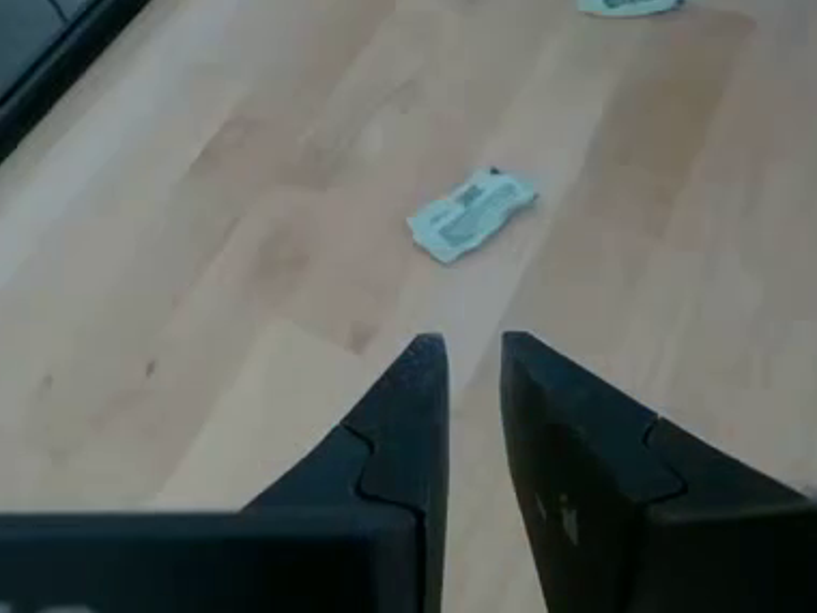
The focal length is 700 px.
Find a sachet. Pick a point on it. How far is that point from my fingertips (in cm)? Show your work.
Where the fingertips would meet: at (466, 355), depth ≈ 11.0 cm
Sachet: at (469, 214), depth ≈ 33.0 cm
Ahead = object depth - fingertip depth = 33.0 - 11.0 = 22.0 cm
Right of the fingertips ≈ 2.2 cm
Down from the fingertips ≈ -2.8 cm
Straight-line distance = √(ahead² + right² + down²) = √(22.0² + 2.2² + (-2.8)²) = 22.3 cm
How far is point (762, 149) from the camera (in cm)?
32.3
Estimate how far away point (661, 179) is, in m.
0.323
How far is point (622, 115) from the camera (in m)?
0.346
